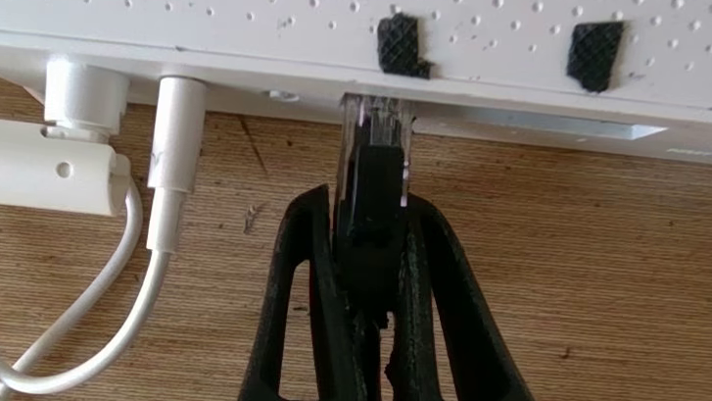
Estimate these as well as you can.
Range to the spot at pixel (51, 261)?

14.6 cm

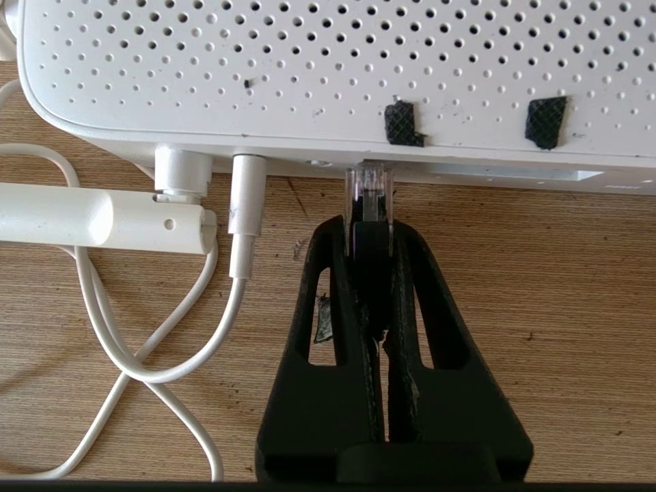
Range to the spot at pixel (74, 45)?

11.1 cm

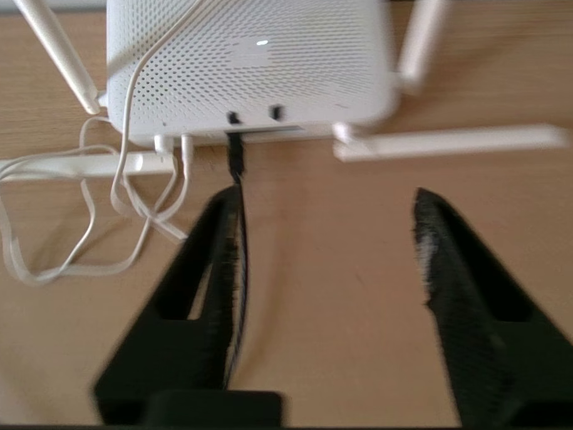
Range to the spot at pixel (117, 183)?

31.2 cm

